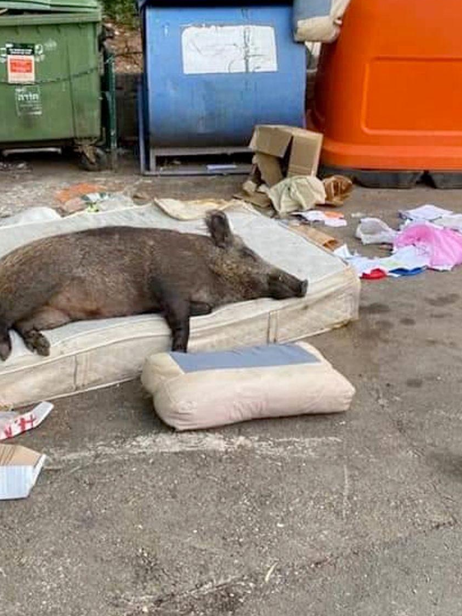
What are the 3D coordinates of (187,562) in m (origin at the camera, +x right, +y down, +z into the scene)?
(-0.14, 0.82, 2.90)

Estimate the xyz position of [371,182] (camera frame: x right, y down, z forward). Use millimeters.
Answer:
(1136, -1014, 7114)

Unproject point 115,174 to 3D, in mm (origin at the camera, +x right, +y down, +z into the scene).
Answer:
(-986, -1143, 7436)

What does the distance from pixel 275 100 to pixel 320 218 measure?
1416mm

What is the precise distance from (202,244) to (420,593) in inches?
84.4

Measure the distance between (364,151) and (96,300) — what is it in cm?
369

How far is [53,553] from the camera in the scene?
289 cm

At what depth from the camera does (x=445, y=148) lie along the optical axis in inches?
281

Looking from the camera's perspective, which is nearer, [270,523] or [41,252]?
[270,523]

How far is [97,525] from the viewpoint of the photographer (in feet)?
10.0

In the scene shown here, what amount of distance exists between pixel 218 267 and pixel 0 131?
347 centimetres

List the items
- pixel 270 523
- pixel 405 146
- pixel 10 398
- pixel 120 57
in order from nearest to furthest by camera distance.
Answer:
1. pixel 270 523
2. pixel 10 398
3. pixel 405 146
4. pixel 120 57

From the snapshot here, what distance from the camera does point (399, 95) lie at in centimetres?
697

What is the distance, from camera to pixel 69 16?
6.83 meters

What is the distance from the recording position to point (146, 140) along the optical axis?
24.7 feet

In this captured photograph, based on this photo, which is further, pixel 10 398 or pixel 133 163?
pixel 133 163

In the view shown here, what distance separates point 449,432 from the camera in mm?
3749

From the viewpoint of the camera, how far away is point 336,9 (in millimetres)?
6931

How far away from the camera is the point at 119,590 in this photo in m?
2.76

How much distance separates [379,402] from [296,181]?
2934 millimetres

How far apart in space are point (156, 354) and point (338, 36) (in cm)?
419

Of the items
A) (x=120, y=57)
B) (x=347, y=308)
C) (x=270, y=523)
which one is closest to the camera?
(x=270, y=523)
